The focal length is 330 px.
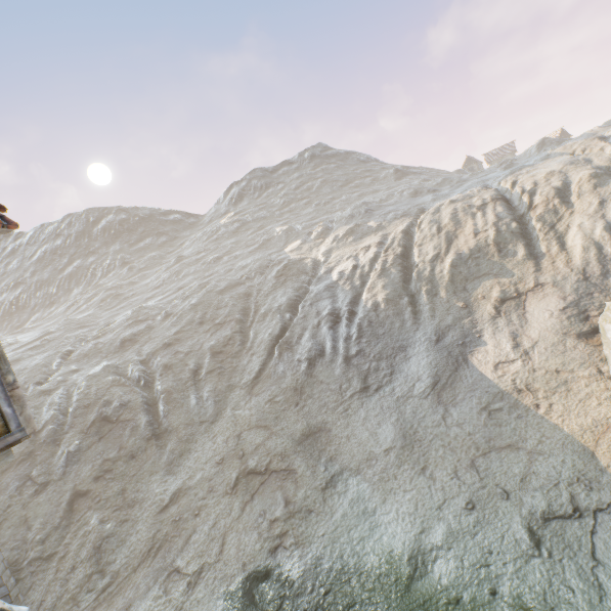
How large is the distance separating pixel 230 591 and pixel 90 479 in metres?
12.6

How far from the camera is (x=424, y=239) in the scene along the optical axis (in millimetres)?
31510

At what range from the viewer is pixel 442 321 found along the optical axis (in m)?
21.9

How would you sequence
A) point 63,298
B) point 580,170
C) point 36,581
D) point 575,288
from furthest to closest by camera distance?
point 63,298 → point 580,170 → point 575,288 → point 36,581

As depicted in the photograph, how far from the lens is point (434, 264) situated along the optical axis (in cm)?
2739

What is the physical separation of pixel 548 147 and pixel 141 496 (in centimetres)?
6744

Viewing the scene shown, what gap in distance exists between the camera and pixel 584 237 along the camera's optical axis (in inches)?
804

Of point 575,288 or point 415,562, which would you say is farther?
point 575,288

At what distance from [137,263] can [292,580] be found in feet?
265

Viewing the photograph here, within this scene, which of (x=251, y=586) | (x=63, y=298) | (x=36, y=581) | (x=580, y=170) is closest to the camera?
(x=251, y=586)

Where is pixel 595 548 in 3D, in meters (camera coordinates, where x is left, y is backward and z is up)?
(-8.26, -9.01, -6.92)

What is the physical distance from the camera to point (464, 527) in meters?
11.1

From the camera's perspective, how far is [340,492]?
575 inches

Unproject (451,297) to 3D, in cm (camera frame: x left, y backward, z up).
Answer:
(-1055, -2340, 58)

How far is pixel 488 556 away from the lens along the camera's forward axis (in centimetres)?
1002

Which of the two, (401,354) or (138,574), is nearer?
(138,574)

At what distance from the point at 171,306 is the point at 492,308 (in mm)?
36329

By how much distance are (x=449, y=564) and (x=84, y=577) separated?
52.4 feet

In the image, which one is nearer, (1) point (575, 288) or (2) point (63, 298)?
(1) point (575, 288)

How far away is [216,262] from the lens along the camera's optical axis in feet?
189

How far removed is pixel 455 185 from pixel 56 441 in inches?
2261

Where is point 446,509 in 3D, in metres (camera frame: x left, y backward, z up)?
(-5.31, -12.02, -7.66)

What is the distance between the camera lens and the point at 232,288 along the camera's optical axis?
137 feet
